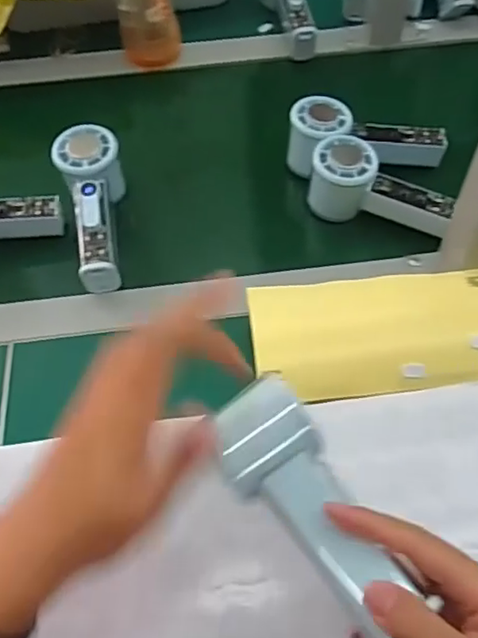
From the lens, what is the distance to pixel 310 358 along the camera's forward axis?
0.44 m

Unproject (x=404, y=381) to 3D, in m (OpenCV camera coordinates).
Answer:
(0.124, 0.047, 0.431)

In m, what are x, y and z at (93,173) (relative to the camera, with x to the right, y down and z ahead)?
(-0.129, -0.130, 0.525)

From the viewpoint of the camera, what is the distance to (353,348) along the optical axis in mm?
445

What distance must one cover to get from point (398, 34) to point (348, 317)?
0.39m

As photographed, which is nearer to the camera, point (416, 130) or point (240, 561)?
point (240, 561)

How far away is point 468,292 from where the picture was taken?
0.46 m

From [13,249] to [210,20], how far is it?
40.5 cm

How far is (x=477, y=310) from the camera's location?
1.466 ft

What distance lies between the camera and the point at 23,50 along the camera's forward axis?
0.70 m

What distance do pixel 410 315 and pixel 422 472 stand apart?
0.12 meters

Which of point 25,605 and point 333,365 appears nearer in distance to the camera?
point 25,605

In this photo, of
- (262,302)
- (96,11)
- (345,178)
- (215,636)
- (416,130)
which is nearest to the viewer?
(215,636)

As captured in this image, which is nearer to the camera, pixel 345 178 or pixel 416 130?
pixel 345 178

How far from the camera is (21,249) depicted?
568 millimetres

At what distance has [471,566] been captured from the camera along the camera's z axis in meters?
0.28

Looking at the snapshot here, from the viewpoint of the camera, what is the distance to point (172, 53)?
66.8cm

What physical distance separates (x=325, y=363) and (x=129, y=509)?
223mm

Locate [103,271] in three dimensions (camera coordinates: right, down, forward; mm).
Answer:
(-113, -40, 495)

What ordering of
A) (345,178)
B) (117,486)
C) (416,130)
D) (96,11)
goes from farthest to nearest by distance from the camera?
(96,11) → (416,130) → (345,178) → (117,486)

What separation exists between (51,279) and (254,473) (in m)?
0.35

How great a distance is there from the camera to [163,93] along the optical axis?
0.74m

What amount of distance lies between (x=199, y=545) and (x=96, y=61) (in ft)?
1.81
